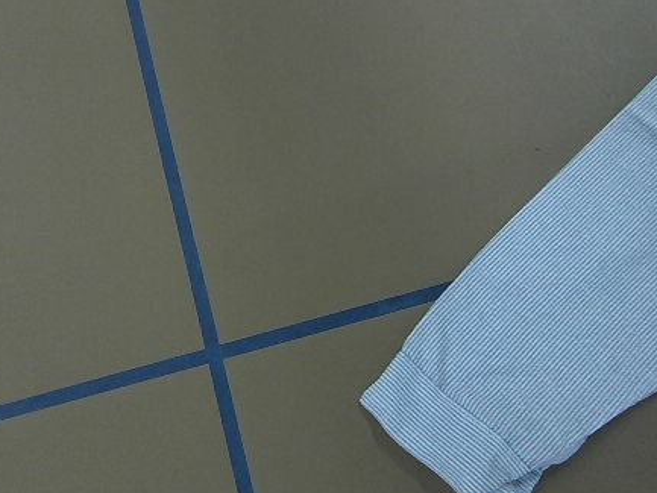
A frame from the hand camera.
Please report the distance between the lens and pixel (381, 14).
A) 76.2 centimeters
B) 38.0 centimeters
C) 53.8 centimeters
C)
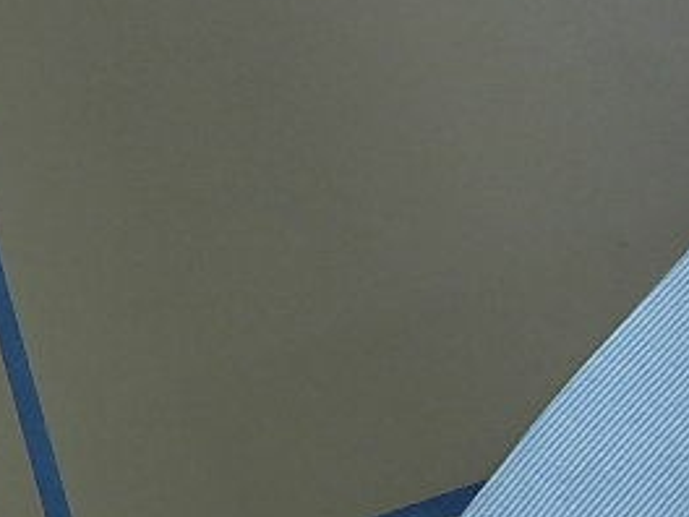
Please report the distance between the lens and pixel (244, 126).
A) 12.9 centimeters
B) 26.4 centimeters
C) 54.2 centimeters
C)
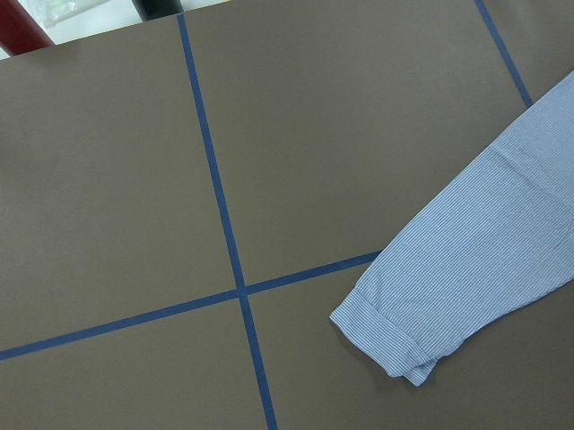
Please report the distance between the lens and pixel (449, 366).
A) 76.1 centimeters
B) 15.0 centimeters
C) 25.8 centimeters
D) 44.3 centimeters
D)
